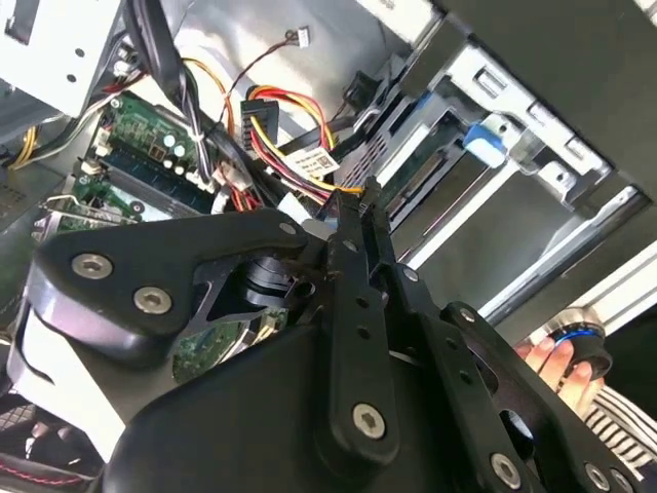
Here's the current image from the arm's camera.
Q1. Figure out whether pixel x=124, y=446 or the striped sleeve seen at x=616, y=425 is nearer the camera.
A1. pixel x=124, y=446

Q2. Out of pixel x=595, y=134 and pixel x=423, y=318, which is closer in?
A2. pixel x=423, y=318

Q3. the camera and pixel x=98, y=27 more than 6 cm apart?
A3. Yep.

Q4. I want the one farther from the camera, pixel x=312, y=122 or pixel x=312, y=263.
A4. pixel x=312, y=122

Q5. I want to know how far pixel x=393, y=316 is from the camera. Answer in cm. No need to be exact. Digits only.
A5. 11

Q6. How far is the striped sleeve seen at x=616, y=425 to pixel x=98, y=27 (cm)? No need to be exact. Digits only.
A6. 81

